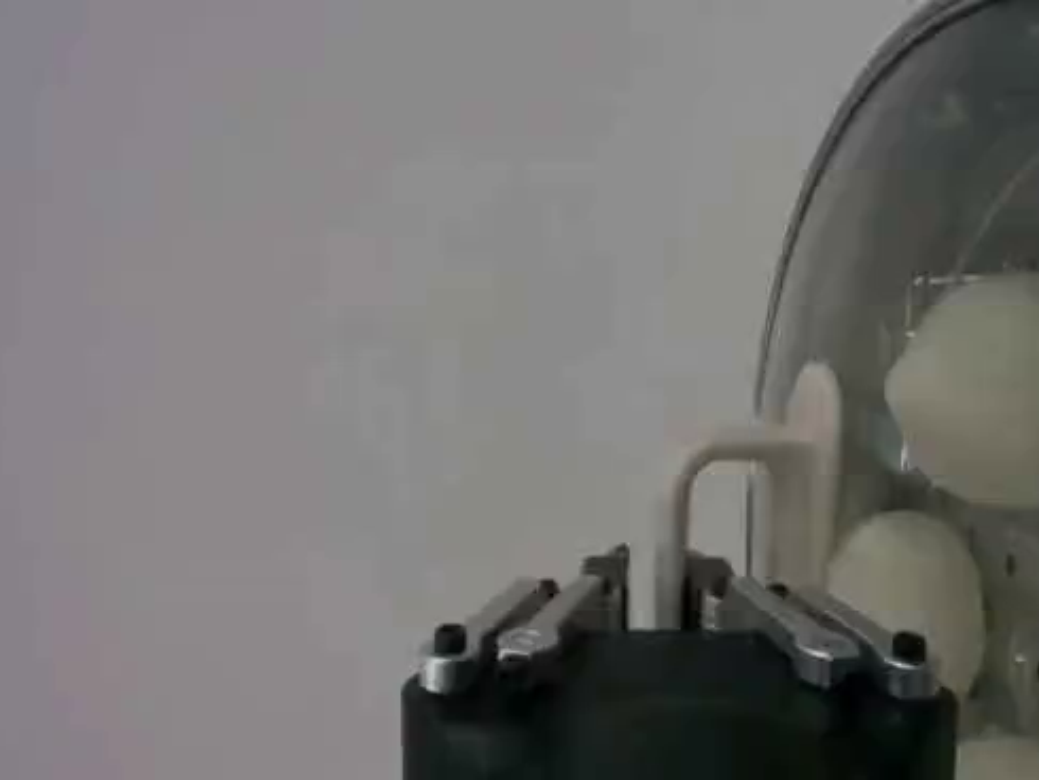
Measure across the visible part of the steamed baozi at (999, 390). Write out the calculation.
Real size ≈ 7.6 cm
Edges: (999, 272), (999, 507)
Apparent size = 507 − 272 = 235 px
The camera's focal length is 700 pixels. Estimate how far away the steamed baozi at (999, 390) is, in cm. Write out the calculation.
Depth = focal length × real size ÷ apparent size = 700 × 7.6 ÷ 235 = 22.6 cm
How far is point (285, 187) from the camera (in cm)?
48.7
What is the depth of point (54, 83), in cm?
47.0
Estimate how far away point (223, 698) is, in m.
0.55
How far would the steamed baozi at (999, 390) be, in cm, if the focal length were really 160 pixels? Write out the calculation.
Depth = focal length × real size ÷ apparent size = 160 × 7.6 ÷ 235 = 5.2 cm
